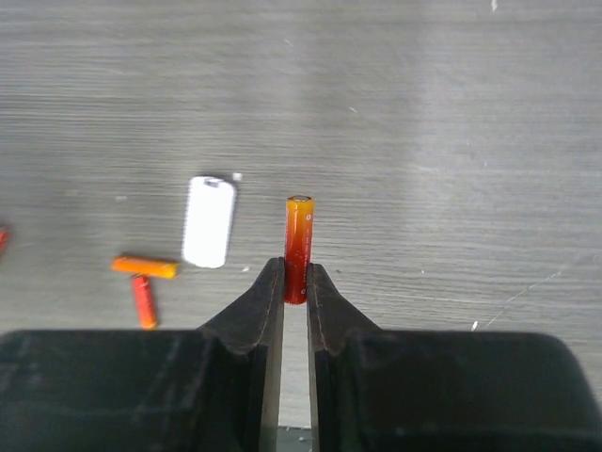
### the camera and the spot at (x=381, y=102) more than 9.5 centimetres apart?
Yes.

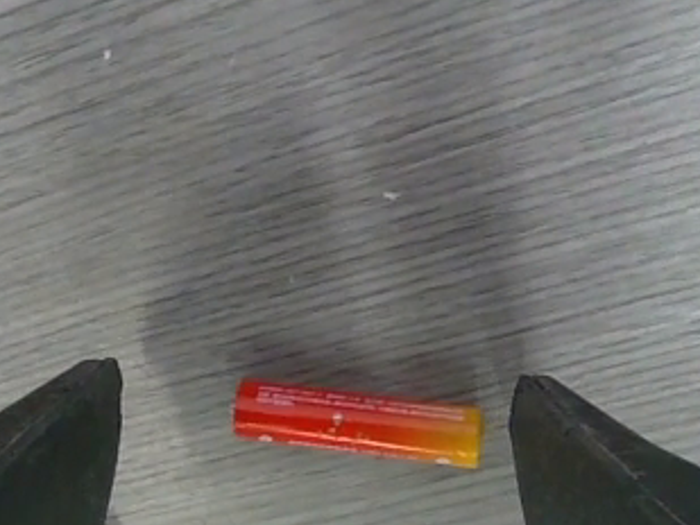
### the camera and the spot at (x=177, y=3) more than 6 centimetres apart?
Yes.

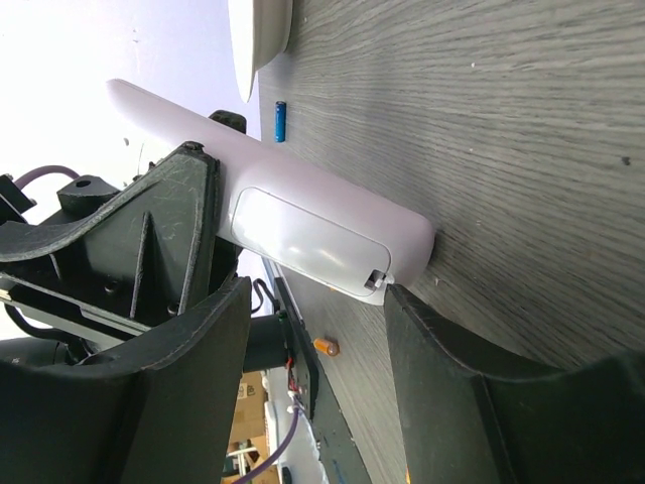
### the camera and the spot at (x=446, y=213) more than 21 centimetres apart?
No.

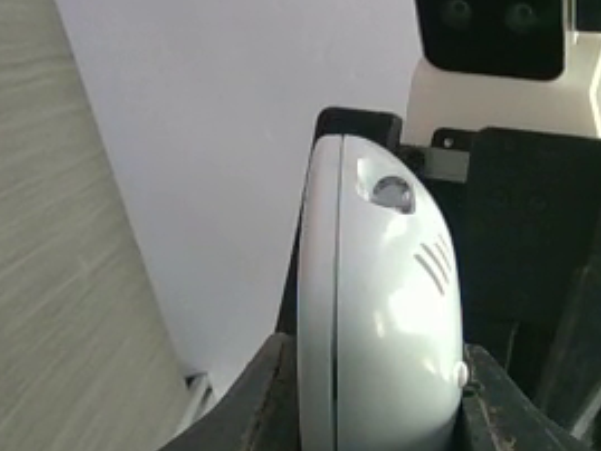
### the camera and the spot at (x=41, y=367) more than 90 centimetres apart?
No.

